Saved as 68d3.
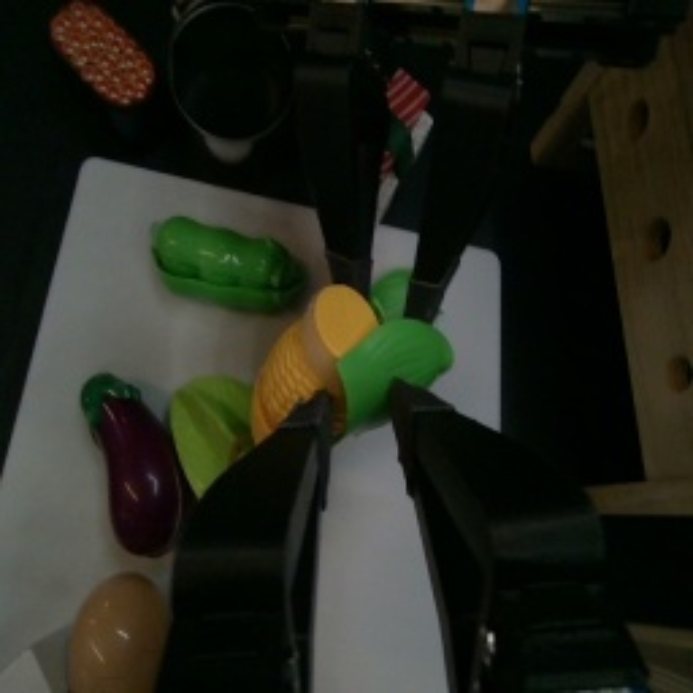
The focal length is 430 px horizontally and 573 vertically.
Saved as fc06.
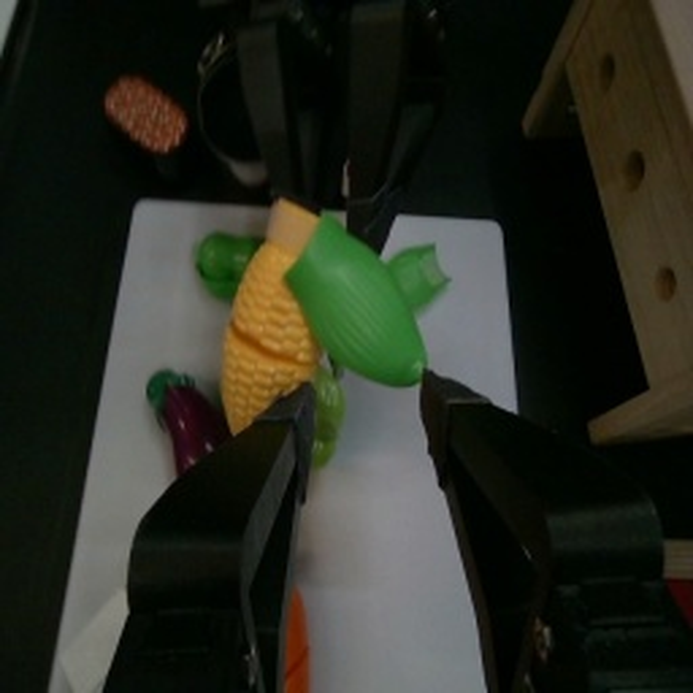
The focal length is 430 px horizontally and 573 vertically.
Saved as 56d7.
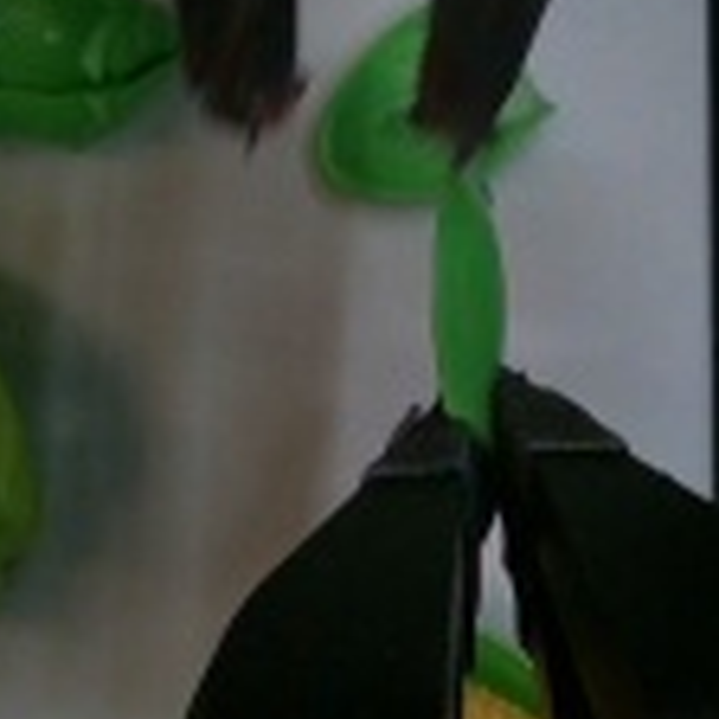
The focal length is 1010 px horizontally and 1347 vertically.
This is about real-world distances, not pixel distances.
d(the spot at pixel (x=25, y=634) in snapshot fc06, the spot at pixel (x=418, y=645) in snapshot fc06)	0.210 m
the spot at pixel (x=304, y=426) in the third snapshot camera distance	0.229 m
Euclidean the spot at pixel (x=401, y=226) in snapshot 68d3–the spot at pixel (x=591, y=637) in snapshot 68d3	0.240 m
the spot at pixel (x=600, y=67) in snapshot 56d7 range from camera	0.249 m
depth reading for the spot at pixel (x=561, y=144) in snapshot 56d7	0.244 m
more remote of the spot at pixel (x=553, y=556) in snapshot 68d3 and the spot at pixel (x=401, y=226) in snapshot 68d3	The spot at pixel (x=401, y=226) in snapshot 68d3
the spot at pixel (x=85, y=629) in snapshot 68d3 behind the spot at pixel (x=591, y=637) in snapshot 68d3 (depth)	0.104 m
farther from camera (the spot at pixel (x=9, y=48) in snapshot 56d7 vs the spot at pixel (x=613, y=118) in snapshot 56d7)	The spot at pixel (x=613, y=118) in snapshot 56d7
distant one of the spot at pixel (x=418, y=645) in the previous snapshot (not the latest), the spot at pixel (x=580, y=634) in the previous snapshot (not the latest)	The spot at pixel (x=418, y=645) in the previous snapshot (not the latest)
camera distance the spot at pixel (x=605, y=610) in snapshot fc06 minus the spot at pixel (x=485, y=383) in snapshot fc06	-0.214 m
